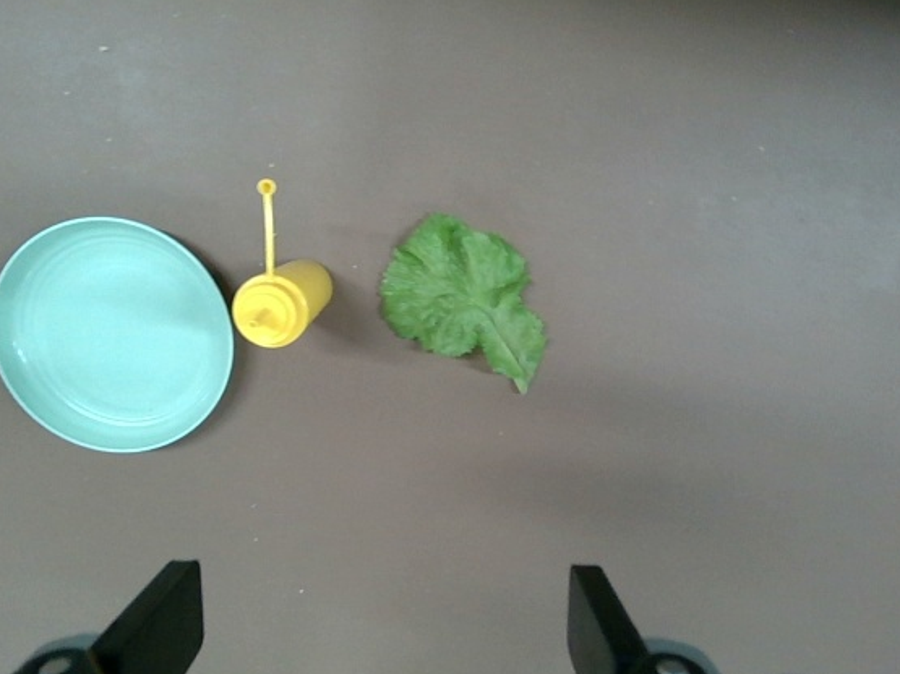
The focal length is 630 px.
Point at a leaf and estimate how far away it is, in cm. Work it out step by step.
Position in the image: (454, 282)
Opposite edges: (392, 261), (544, 329)
Span in pixels = sqrt((544 - 392)**2 + (329 - 261)**2) = 167 px
True span ~ 14.1 cm
Depth = focal length * true span / span in pixels = 630 * 14.1 / 167 = 53.2 cm
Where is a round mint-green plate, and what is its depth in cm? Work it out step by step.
Position in the image: (109, 319)
Opposite edges: (111, 217), (111, 451)
Span in pixels = 451 - 217 = 234 px
True span ~ 19.9 cm
Depth = focal length * true span / span in pixels = 630 * 19.9 / 234 = 53.6 cm
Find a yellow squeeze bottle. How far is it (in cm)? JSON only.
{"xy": [278, 303], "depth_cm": 38.4}
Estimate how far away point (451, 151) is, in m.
0.514
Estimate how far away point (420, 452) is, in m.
0.565
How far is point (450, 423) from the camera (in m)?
0.560
